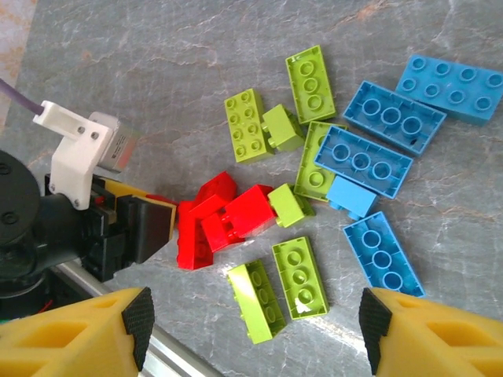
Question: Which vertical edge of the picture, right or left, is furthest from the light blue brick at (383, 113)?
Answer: left

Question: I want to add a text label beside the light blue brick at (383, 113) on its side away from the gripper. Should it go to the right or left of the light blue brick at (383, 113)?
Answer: right

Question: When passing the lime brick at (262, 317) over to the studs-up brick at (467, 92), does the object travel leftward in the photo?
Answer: no

